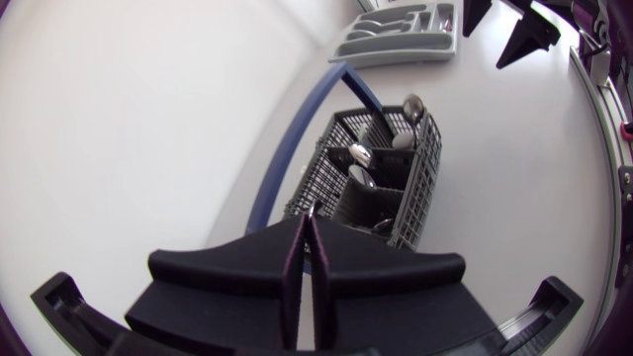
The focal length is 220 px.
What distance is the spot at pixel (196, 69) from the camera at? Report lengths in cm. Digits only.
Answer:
56.9
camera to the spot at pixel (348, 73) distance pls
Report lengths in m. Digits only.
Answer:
0.232
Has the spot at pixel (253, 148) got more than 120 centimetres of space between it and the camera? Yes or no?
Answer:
no
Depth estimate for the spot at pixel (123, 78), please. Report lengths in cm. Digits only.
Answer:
41.2
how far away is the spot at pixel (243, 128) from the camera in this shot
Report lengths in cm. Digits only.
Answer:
70.1
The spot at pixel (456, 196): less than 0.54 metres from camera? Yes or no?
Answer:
yes
